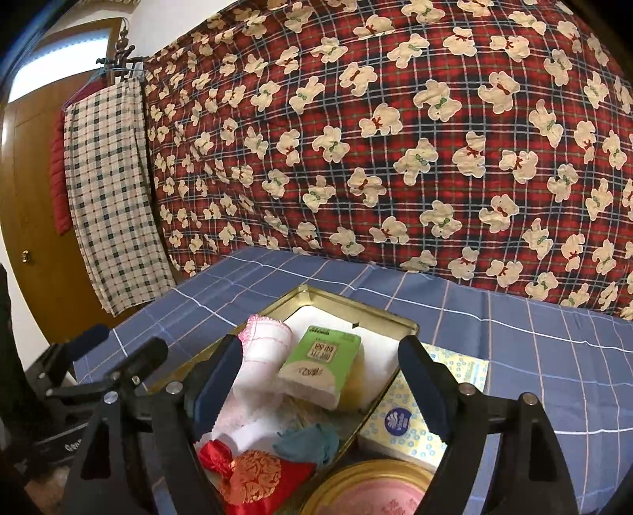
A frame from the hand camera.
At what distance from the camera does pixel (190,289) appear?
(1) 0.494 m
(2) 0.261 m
(1) 0.494 m
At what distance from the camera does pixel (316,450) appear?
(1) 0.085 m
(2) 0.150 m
(2) 0.150 m
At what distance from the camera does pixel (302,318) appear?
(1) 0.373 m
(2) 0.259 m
(1) 0.373 m
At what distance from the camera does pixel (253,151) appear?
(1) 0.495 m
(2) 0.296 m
(1) 0.495 m
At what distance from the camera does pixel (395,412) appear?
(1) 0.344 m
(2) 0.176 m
(2) 0.176 m
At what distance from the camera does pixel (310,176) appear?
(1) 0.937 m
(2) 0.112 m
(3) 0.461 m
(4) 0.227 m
(3) 0.461 m
